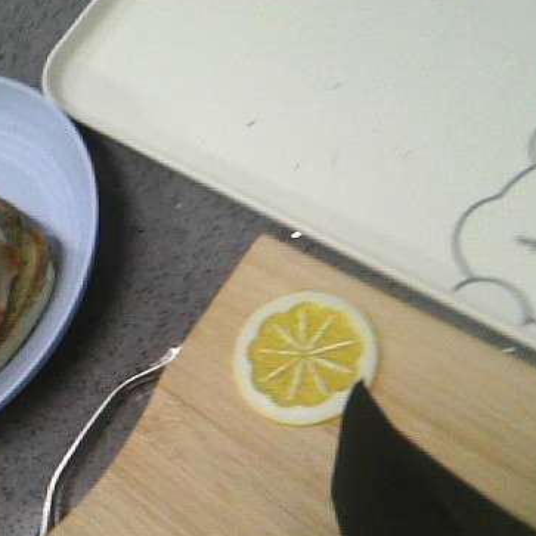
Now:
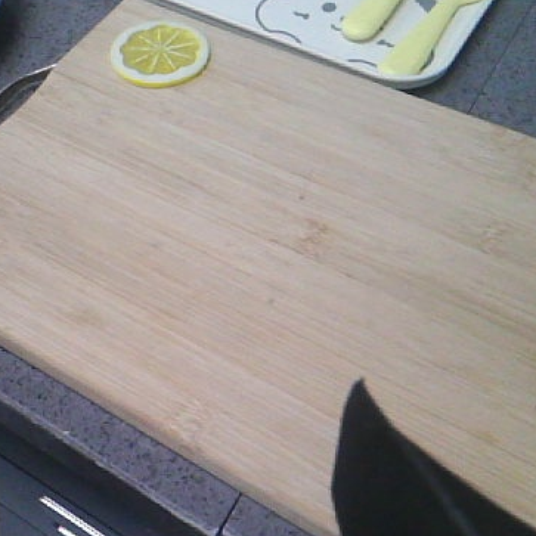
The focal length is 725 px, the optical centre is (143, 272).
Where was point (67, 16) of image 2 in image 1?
[183, 250]
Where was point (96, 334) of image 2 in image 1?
out of view
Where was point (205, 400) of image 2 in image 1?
out of view
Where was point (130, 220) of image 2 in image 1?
out of view
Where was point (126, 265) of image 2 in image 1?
out of view
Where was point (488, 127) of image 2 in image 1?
out of view
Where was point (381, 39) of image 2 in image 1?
out of view
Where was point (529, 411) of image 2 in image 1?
out of view
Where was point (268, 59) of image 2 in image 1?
[473, 372]
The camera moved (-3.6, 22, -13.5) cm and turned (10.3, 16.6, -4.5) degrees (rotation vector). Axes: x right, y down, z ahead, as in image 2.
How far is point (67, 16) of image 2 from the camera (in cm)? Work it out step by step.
Same point in image 1: (183, 250)
Lens distortion: small
With the camera's turn undone = (183, 250) rotated by (-10.3, -16.6, 4.5) degrees = (-35, 378)
Disparity in y = 378 − 16 = 362 px
Pixels from centre = 378 − 272 = 106 px
Depth = (focal length × move down − pixels from centre × move ahead) / disparity = (725 × 22 − 106 × (-13.5)) / 362 = (15950 − (-1431)) / 362 = 17381 / 362 = 48.0 cm
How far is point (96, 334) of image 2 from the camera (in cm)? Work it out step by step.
Same point in image 1: out of view, so can't triangulate
Depth by eye ≈ 32.6 cm
